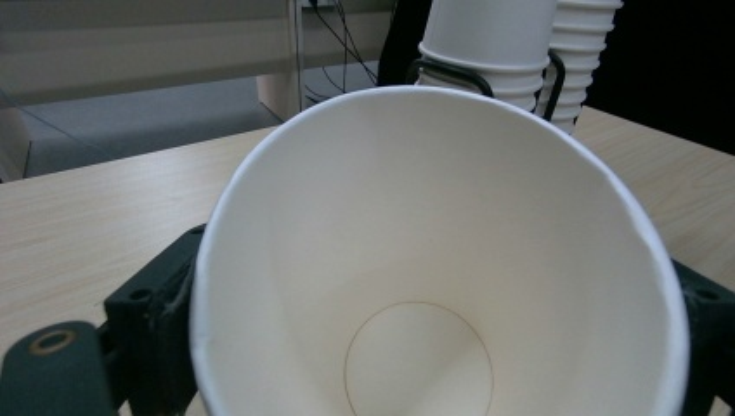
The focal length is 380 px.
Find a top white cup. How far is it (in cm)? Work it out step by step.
Location: (487, 33)
Opposite edges: (425, 34), (550, 34)
Span in the image = 550 − 425 = 125 px
True span ≈ 7.8 cm
Depth = focal length × true span / span in the image = 380 × 7.8 / 125 = 23.7 cm
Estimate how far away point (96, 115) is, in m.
2.019
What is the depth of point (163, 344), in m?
0.061
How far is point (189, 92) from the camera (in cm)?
235.0
